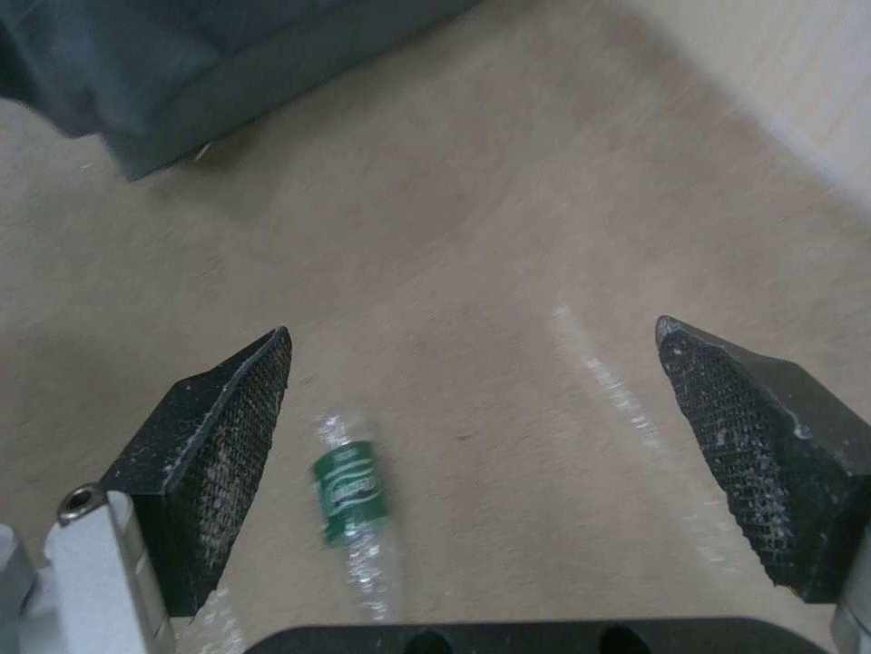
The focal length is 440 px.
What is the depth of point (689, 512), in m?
0.48
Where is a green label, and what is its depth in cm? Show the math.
Pixel: (346, 470)
Opposite edges: (319, 498), (380, 485)
Size in the image = √((380 - 319)² + (498 - 485)²) = 62 px
Actual size ≈ 5.8 cm
Depth = focal length · actual size / size in the image = 440 · 5.8 / 62 = 41.2 cm
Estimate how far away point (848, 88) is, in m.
0.58
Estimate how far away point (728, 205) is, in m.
0.64
